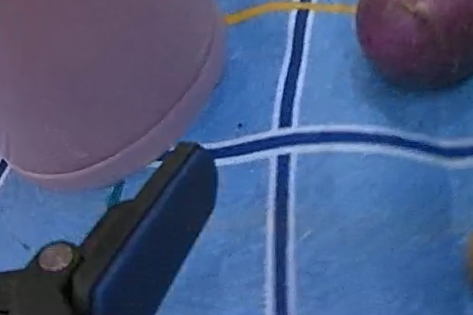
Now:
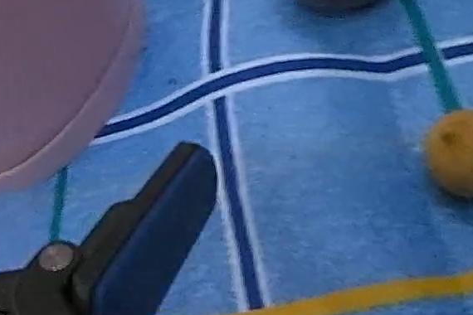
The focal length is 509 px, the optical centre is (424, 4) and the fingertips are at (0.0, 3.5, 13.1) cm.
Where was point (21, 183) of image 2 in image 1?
[76, 187]
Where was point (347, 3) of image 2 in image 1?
[423, 82]
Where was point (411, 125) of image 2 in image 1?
[462, 217]
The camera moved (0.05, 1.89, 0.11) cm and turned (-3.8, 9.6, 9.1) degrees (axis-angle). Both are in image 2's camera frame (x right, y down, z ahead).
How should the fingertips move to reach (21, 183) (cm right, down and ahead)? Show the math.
In image 1: (76, 187)
Lens distortion: too large to triangulate
Estimated depth ≈ 14.0 cm
Right of the camera ≈ -15.4 cm
Down from the camera ≈ 6.9 cm
From the fingertips = (right, down, depth) - fingertips = (-15.4, 6.9, 14.0) - (0.0, 3.5, 13.1) = (-15.4, 3.4, 0.9) cm
Would the fingertips close on that exact spot? no
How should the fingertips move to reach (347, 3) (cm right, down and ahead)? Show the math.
In image 1: (423, 82)
Lens distortion: small
Corrected for the turn = (423, 82) rotated by (3.8, -9.6, -9.1) degrees = (347, 55)
Disparity in y = 55 - 3 = 52 px
Pixels from centre = 55 - 4 = 51 px
Depth = (focal length * move down - pixels from centre * move ahead) / disparity = (509 * 1.89 - 51 * 0.11) / 52 = (962.01 - 5.61) / 52 = 956.4 / 52 = 18.4 cm
Right of the camera = (x - centre x) * depth / focal length = (347 - 424) * 18.4 / 509 = -2.8 cm
Down from the camera = (y - centre y) * depth / focal length = (3 - 4) * 18.4 / 509 = 0.0 cm
From the fingertips = (right, down, depth) - fingertips = (-2.8, 0.0, 18.4) - (0.0, 3.5, 13.1) = (-2.8, -3.5, 5.3) cm
Would the fingertips close on that exact spot? no
